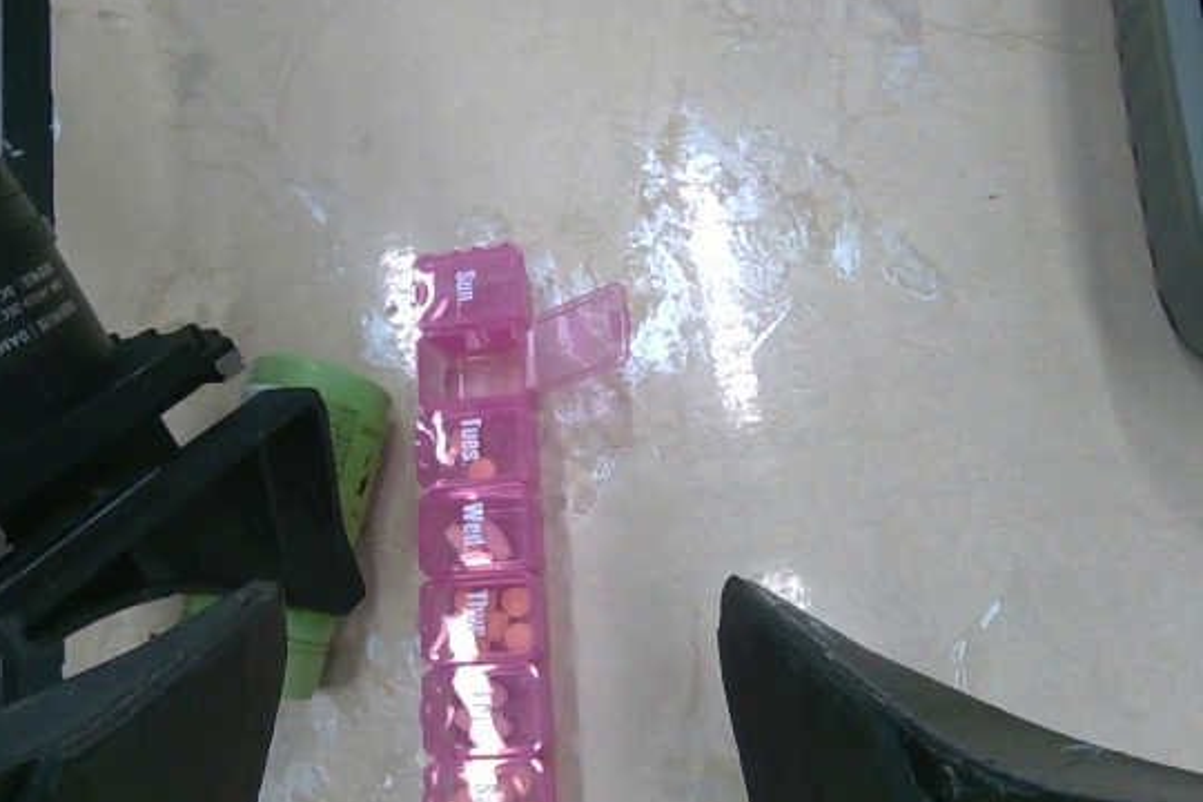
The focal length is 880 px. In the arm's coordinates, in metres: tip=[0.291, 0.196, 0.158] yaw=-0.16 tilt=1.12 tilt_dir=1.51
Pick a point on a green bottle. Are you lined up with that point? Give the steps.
Green bottle: pixel (359, 404)
Going straight down, the gripper lands at: (592, 650)
Gap right in the image ≈ -0.073 m
Gap up in the image ≈ 0.081 m
Image right, in the arm's axes = (cos(yaw), sin(yaw)) = (cos(-0.16), sin(-0.16)) = (0.987, -0.159)
Image up, in the arm's axes = (-sin(yaw), cos(yaw)) = (0.159, 0.987)
Move = gap right × image right + gap up × image up = -0.073 × (0.987, -0.159) + 0.081 × (0.159, 0.987) = (-0.059, 0.092) m
New position = tip + move = (0.291, 0.196) + (-0.059, 0.092) = (0.232, 0.288) m
Distance to move = √((-0.059)² + 0.092²) = 0.109 m
Lined up (within 0.02 m)? 0.109 ≥ 0.02, so no
